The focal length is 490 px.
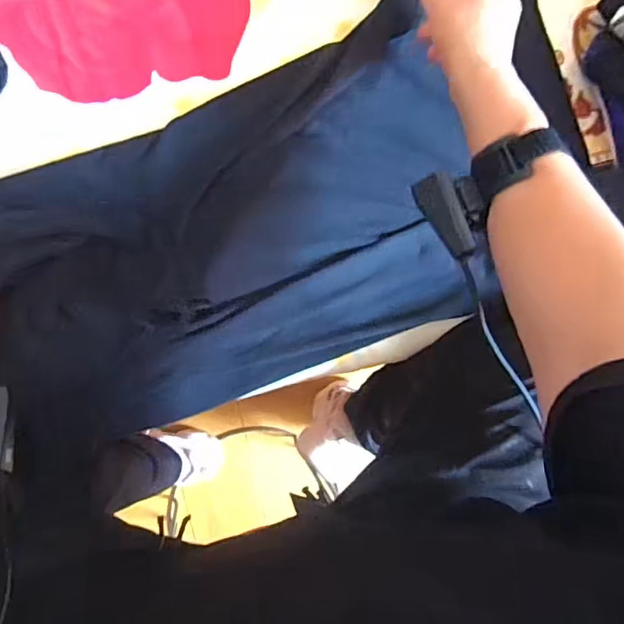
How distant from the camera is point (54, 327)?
0.460 metres

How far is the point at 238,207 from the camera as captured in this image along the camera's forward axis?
1.585 feet

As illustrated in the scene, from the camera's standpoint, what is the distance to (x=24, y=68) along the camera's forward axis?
45.9 cm

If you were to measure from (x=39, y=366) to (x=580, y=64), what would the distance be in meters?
0.643

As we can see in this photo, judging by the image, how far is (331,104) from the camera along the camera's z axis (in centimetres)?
50.2

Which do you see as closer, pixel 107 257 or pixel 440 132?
pixel 107 257

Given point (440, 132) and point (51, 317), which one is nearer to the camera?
point (51, 317)

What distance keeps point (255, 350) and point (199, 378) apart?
6.6 centimetres

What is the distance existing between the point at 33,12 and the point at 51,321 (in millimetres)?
299

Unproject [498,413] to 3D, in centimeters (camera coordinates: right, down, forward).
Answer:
(17.1, 9.6, 47.6)

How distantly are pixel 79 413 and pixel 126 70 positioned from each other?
0.349 meters

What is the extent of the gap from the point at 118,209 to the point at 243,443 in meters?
0.655

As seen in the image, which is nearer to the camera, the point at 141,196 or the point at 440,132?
the point at 141,196

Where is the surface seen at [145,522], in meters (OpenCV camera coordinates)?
(-0.315, 0.396, 0.878)

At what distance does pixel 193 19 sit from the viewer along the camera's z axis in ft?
1.606

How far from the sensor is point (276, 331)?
51.1 centimetres

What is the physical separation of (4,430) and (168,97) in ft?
1.117

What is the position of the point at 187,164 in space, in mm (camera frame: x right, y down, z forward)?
(-121, -140, 467)

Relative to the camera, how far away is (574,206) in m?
0.323

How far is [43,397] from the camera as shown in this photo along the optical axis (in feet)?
1.523

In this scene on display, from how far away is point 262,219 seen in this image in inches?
19.31
